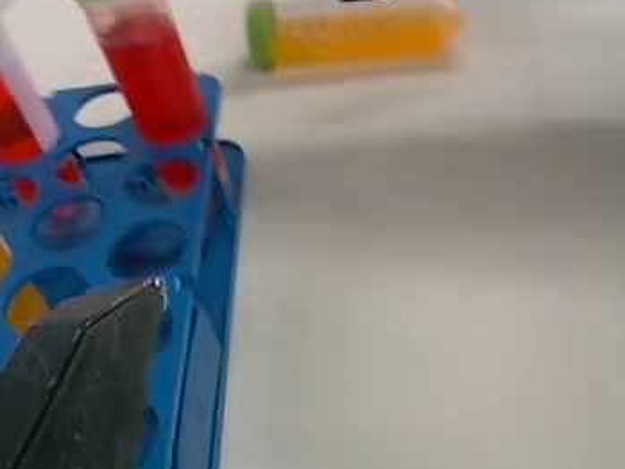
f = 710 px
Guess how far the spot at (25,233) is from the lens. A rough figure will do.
0.26 m

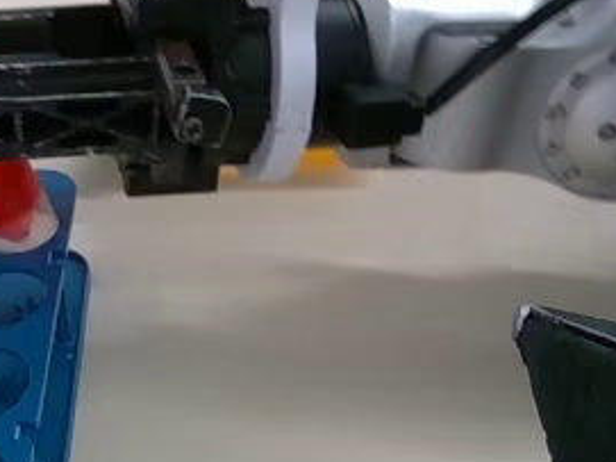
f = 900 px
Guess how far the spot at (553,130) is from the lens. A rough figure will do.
0.28 m

